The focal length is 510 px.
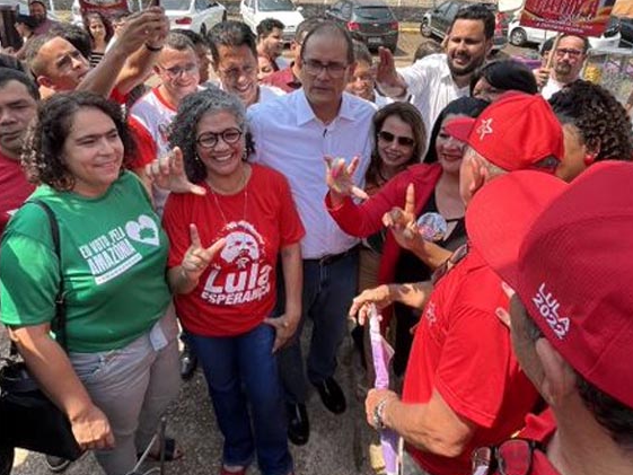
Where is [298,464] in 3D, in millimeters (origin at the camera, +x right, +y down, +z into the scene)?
(-98, 1247, 2804)

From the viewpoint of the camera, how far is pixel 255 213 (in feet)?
7.70

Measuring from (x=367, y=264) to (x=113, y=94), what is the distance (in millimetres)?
1810

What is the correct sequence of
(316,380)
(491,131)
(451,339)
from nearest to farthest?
(451,339) → (491,131) → (316,380)

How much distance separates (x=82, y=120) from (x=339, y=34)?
1.41 metres

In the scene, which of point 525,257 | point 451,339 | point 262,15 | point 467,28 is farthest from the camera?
point 262,15

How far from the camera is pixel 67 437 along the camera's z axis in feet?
6.34

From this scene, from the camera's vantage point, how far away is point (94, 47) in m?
6.76

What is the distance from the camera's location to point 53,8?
70.6ft

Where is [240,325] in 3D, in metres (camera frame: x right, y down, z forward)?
(-0.35, 0.41, 2.38)

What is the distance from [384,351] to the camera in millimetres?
2133

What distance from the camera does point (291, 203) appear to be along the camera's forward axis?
2502 mm

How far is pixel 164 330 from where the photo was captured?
219 cm

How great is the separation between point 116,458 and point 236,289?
880 millimetres

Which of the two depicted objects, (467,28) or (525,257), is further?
(467,28)

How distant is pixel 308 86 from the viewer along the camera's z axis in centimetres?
276

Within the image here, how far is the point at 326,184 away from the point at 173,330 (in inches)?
42.5

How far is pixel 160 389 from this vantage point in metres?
2.29

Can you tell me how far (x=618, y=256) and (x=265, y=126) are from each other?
2252mm

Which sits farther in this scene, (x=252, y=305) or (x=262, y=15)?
(x=262, y=15)

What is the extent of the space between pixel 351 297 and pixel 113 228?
4.84 feet

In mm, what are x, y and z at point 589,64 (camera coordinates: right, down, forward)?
(3929, -2479, 7404)
